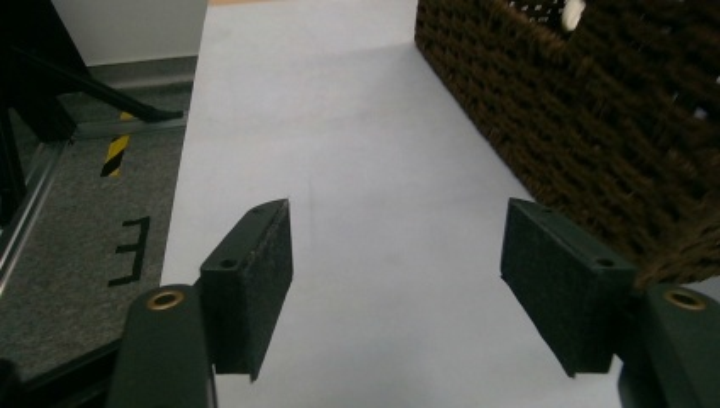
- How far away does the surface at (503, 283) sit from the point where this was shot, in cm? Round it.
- 17 cm
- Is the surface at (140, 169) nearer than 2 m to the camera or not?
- yes
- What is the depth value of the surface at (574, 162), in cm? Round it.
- 17 cm
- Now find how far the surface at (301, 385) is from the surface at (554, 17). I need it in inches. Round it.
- 14 in
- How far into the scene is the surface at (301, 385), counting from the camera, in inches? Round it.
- 5 in
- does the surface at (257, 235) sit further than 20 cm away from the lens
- no
